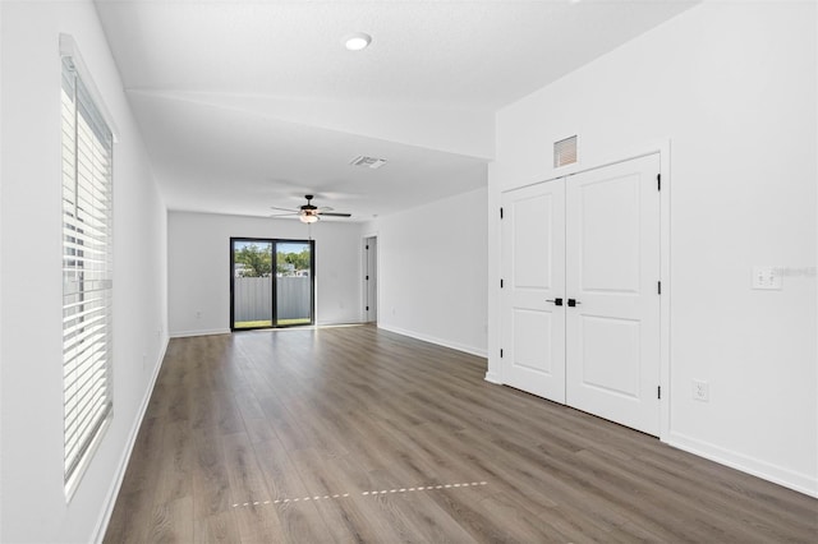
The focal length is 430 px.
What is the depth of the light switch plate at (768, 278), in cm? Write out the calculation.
Edges: (752, 278), (781, 278)
Physical span ~ 17.1 cm
Span in pixels = 781 - 752 = 29 px
Depth = focal length * physical span / span in pixels = 430 * 17.1 / 29 = 253.6 cm
